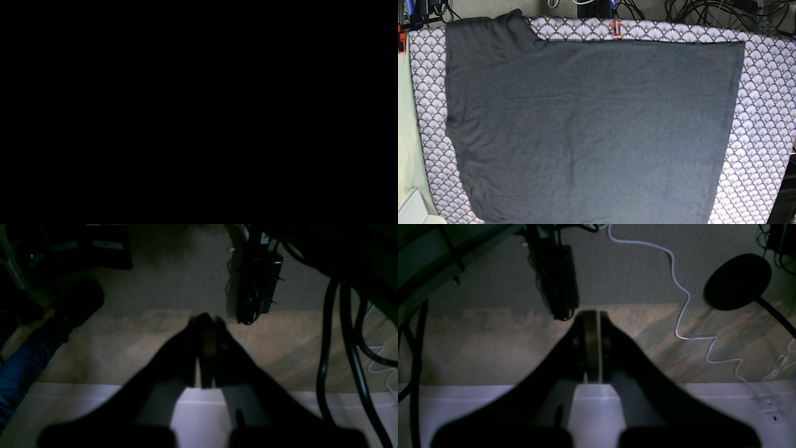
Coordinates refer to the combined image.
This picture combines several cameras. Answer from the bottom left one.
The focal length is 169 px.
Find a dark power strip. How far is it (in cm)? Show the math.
Pixel: (258, 285)
Edges: (240, 272), (280, 278)
Span in the image = sqrt((280 - 240)^2 + (278 - 272)^2) = 40 px
Real span ≈ 12.8 cm
Distance = focal length * real span / span in the image = 169 * 12.8 / 40 = 54.1 cm
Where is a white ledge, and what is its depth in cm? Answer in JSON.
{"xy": [199, 423], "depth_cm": 106.3}
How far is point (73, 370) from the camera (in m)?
1.04
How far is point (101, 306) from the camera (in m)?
0.68
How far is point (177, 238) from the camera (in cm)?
51.5
